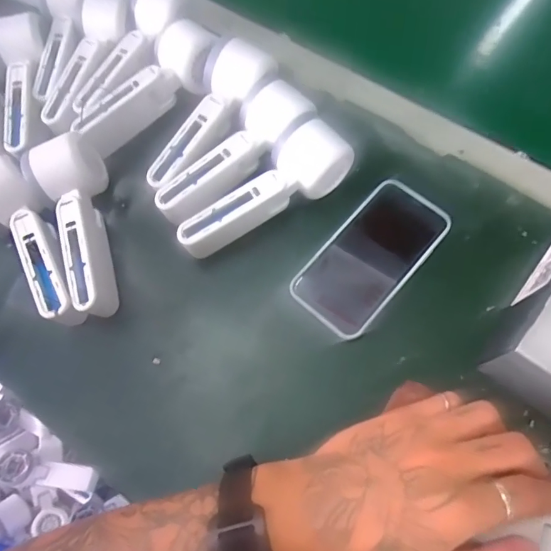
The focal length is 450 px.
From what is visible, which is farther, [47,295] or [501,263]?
[501,263]

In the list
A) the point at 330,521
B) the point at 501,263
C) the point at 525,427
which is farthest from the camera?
the point at 501,263

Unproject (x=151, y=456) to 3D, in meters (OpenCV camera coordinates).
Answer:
(-0.097, 0.142, 0.351)

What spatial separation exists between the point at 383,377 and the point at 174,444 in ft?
0.57

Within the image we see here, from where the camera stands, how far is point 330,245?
394 mm

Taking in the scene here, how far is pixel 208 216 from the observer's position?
37.7cm

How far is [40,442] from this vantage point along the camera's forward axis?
77.4cm

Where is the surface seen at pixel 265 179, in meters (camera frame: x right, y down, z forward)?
(-0.009, -0.082, 0.378)

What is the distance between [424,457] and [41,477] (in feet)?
2.32

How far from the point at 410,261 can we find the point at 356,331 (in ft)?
0.26

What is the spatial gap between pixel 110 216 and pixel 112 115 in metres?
0.09

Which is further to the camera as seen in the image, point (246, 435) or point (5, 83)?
point (5, 83)

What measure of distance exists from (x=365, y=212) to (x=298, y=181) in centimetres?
6.9

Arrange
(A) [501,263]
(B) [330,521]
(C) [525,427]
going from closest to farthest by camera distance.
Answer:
(B) [330,521] → (C) [525,427] → (A) [501,263]

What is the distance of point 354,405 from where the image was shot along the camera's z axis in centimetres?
36.0

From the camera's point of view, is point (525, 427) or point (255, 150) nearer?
point (525, 427)

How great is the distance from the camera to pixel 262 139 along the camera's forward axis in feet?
1.31

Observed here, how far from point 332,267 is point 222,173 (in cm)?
12.8

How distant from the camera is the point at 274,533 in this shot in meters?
0.26

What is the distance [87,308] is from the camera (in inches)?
14.06

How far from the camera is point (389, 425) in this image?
28.2 centimetres

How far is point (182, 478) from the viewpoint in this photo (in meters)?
0.34

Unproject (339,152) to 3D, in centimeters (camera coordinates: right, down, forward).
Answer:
(5.5, -10.6, 38.2)
